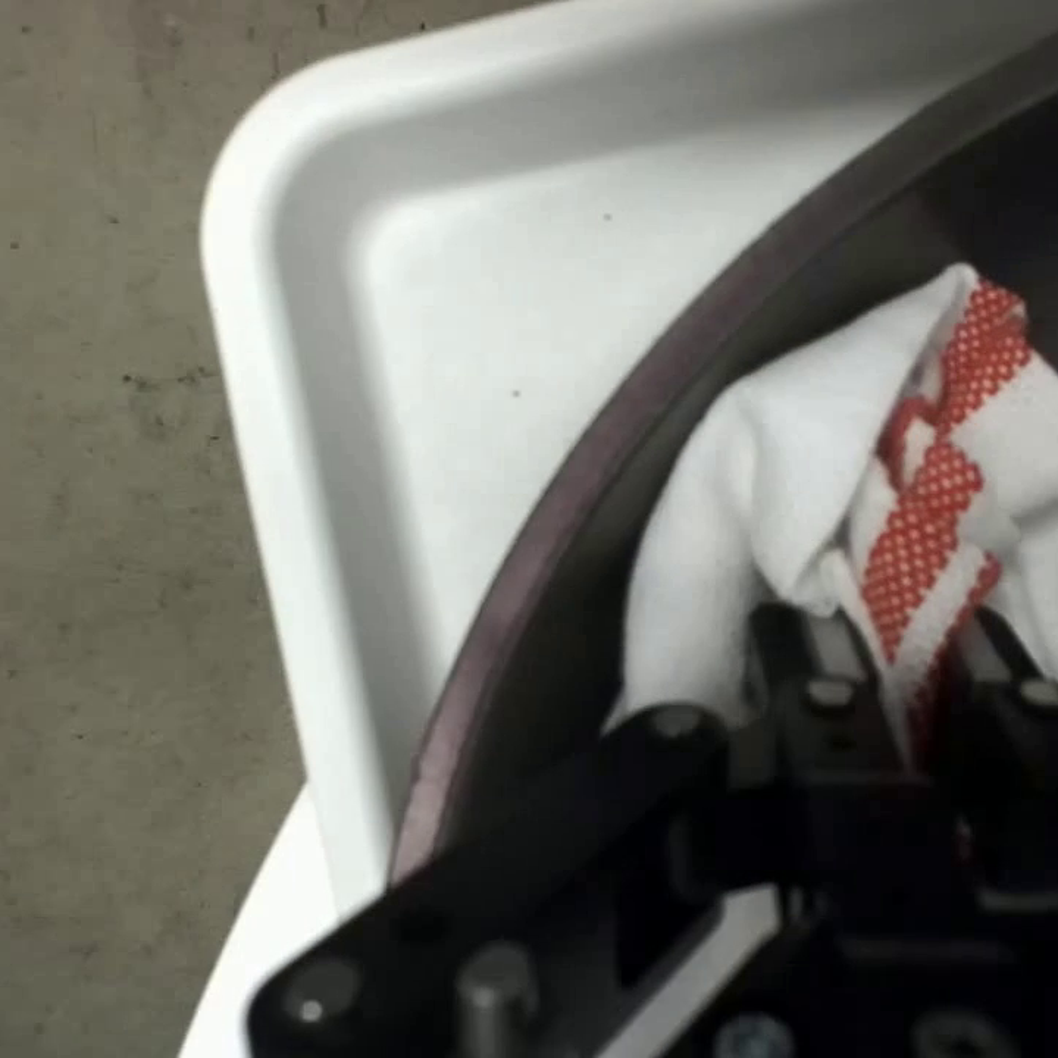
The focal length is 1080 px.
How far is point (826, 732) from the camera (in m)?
0.121
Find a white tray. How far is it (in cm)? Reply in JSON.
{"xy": [495, 185], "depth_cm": 20.0}
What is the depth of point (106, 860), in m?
1.041
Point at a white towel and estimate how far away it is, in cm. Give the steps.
Position in the image: (886, 465)
Endpoints: (883, 304), (909, 746)
Apparent size = √((909 - 883)² + (746 - 304)²) = 443 px
Real size ≈ 6.5 cm
Depth = focal length · real size / apparent size = 1080 · 6.5 / 443 = 15.8 cm
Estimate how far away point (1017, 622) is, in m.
0.155
